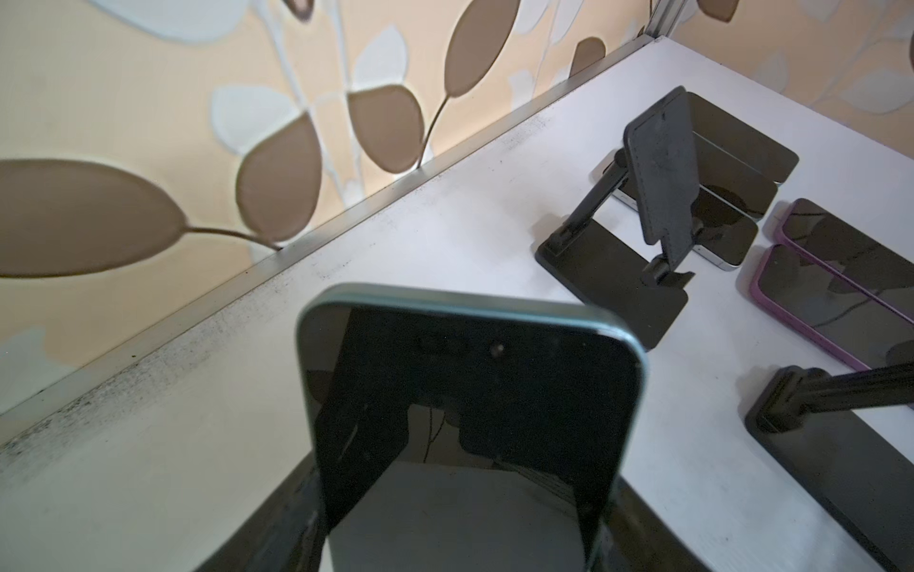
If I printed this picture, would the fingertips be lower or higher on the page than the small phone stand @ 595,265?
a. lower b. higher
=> a. lower
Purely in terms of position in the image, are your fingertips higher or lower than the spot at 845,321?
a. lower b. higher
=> a. lower
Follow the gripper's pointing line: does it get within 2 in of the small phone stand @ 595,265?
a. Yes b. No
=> b. No
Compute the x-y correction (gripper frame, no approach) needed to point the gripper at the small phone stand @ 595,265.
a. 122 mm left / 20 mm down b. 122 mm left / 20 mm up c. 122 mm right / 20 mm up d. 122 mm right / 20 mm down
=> d. 122 mm right / 20 mm down
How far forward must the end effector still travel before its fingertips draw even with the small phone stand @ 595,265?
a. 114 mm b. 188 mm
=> b. 188 mm
